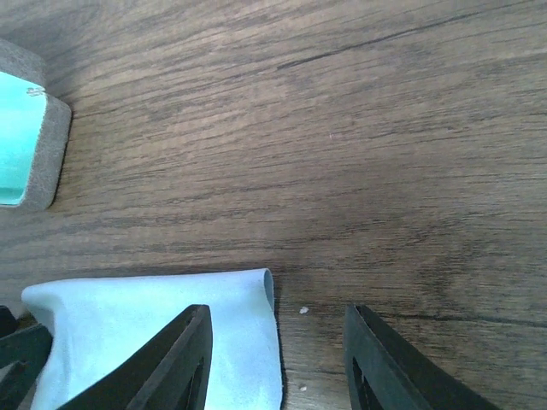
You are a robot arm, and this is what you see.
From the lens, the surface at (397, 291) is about 0.112 m away.
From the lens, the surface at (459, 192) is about 0.110 m away.
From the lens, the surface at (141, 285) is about 0.151 m away.
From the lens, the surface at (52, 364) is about 0.163 m away.
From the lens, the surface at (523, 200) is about 0.102 m away.
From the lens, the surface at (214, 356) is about 0.133 m away.
